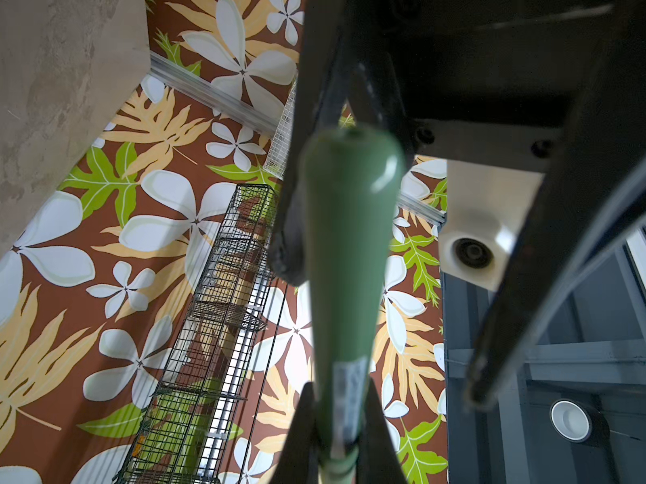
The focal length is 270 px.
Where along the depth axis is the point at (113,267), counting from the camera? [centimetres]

approx. 51.3 centimetres

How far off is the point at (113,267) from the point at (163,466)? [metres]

approx. 0.325 metres

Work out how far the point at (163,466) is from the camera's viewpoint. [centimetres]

approx. 43.5 centimetres

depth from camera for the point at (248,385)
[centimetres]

approx. 52.8 centimetres

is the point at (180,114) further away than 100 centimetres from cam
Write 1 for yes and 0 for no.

0

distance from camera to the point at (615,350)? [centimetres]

approx. 158.5 centimetres

